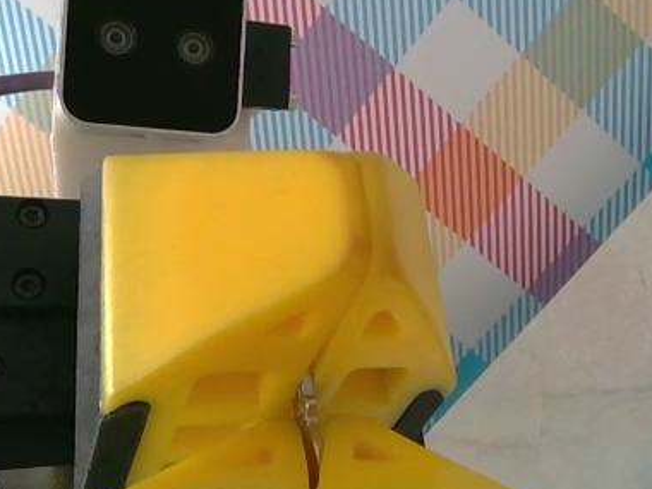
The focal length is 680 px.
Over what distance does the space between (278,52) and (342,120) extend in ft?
1.611

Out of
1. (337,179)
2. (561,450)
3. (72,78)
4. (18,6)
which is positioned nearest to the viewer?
(337,179)

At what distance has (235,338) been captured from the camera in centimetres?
7.5

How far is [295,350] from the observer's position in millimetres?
80

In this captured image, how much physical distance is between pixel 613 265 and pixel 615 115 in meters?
0.165

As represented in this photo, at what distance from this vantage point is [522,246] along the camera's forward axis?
0.708 metres

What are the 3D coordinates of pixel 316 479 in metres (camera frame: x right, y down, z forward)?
(-0.001, 0.025, 0.075)

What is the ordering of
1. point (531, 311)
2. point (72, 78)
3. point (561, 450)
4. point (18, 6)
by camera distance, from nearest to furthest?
1. point (72, 78)
2. point (561, 450)
3. point (18, 6)
4. point (531, 311)

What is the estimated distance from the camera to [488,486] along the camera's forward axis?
7.4cm

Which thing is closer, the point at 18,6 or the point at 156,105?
the point at 156,105

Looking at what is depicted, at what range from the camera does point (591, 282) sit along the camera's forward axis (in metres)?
0.619

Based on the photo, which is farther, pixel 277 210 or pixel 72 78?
pixel 72 78

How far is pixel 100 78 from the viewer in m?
0.149

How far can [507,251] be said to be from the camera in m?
0.708

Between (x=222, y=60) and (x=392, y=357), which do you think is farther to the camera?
(x=222, y=60)

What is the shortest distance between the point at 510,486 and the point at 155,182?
0.528 meters

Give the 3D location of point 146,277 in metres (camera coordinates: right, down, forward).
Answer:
(-0.021, 0.004, 0.079)

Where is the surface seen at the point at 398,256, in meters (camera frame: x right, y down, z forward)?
(0.008, 0.001, 0.075)

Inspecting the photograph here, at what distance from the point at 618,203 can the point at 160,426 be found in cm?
70.1

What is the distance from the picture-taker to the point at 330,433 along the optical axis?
86 mm

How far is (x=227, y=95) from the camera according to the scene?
162 millimetres

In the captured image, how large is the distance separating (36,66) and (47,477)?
1.865ft

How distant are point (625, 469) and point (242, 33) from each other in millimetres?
425
